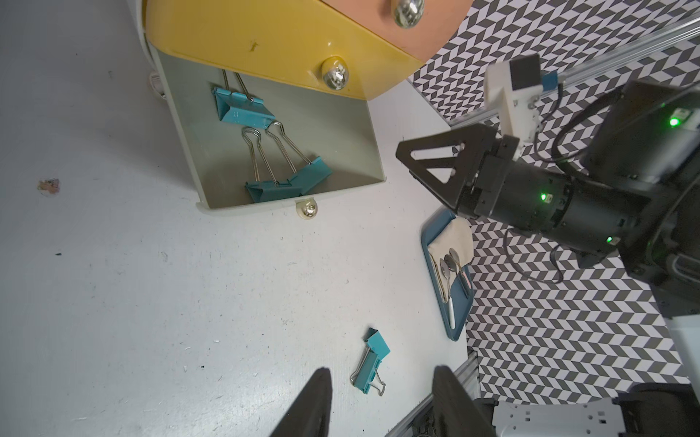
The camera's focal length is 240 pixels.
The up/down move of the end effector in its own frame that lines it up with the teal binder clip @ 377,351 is 26 centimeters down.
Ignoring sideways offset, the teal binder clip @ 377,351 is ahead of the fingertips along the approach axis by 22 centimeters.
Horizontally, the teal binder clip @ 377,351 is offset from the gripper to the right.
